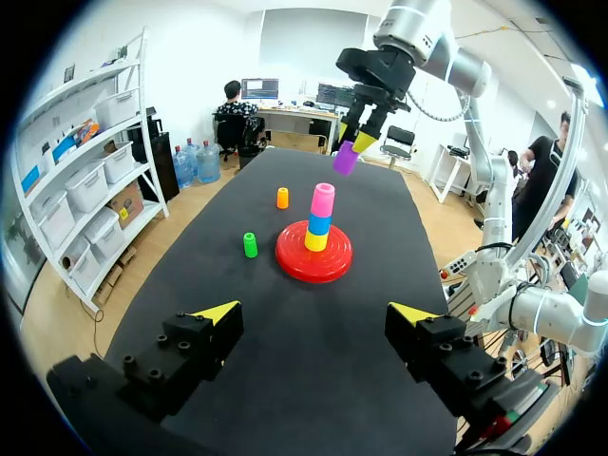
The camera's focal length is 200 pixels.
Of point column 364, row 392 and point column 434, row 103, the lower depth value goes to point column 364, row 392.
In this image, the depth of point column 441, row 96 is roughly 6.5 ft.
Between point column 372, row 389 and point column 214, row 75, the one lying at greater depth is point column 214, row 75.
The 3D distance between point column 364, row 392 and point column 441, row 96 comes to 11.0 ft.
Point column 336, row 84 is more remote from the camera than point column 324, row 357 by 6.3 ft.
